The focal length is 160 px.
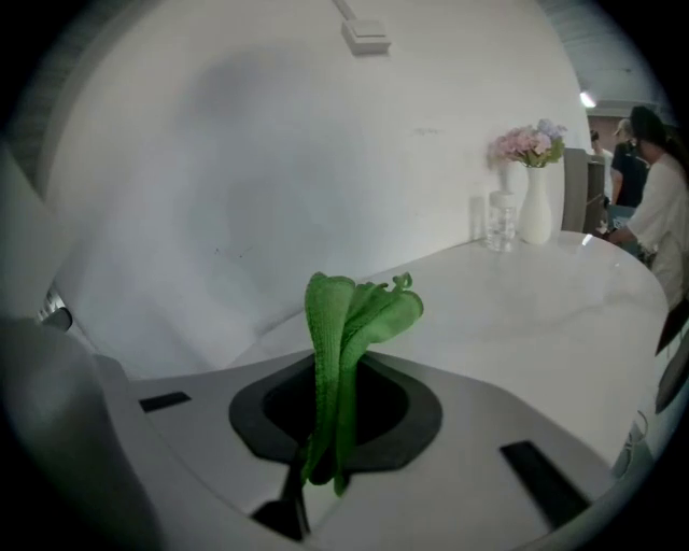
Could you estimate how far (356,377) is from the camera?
86 mm

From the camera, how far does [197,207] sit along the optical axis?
1.001ft

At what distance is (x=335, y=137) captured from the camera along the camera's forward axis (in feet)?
0.937

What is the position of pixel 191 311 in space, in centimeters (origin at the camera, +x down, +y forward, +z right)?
(14.0, 43.0, -51.1)

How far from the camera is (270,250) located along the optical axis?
378 millimetres

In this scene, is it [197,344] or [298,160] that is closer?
[298,160]

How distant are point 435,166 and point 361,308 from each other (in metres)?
0.420

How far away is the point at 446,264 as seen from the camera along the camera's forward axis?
37.0 centimetres

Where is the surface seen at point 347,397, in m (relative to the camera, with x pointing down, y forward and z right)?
(0.074, 0.081, 0.003)

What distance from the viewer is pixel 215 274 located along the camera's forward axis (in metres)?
0.387

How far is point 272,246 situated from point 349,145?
0.942 feet

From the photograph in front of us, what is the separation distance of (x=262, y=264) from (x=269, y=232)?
3.35 inches

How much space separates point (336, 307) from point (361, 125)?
381 mm

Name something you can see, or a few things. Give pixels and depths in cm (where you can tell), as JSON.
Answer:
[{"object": "tabletop", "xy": [517, 312]}, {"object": "cloth", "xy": [342, 333], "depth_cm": 9.3}]

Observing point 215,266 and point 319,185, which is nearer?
point 319,185

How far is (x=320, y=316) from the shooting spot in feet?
0.297

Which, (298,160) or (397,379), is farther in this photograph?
(298,160)

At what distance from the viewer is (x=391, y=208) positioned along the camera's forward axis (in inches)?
14.38
